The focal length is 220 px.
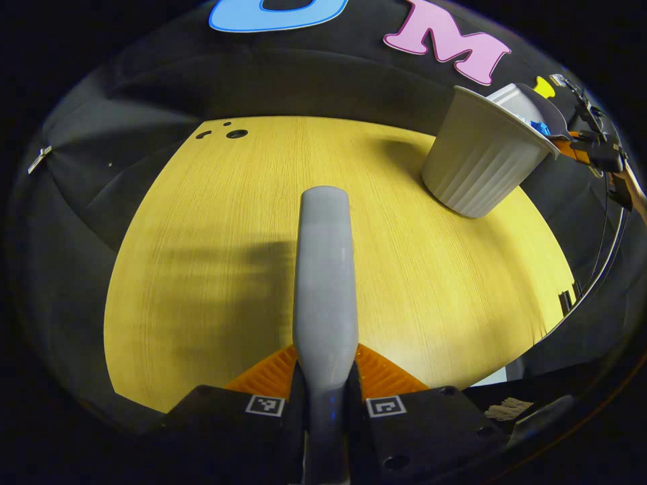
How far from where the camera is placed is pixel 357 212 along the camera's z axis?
0.33 meters

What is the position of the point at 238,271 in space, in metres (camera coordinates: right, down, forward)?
(-0.106, 0.040, 0.252)

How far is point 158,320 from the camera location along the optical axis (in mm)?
195

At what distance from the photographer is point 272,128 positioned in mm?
477

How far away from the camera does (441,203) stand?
38.1 centimetres

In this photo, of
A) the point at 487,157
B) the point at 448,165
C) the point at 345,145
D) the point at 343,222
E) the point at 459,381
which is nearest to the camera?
the point at 343,222

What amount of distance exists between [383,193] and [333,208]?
0.850ft

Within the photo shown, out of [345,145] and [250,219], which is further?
[345,145]

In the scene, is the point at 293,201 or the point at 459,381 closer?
the point at 459,381

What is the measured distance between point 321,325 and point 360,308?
0.501 ft

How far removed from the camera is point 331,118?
21.54 inches

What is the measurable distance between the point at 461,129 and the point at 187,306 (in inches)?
19.63

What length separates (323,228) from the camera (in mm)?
134

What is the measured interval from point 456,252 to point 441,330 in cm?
15.4

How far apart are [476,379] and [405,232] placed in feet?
0.95

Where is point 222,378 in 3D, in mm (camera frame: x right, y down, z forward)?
(-112, 168, 173)

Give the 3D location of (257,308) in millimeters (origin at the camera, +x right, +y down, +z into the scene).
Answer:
(-76, 86, 228)

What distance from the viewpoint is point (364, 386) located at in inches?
3.28

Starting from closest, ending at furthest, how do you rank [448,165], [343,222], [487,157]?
[343,222] < [487,157] < [448,165]

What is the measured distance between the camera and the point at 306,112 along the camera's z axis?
52.0cm

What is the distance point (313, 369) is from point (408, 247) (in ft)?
0.85

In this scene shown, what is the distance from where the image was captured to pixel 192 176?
346 millimetres

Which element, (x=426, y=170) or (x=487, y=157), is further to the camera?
(x=426, y=170)
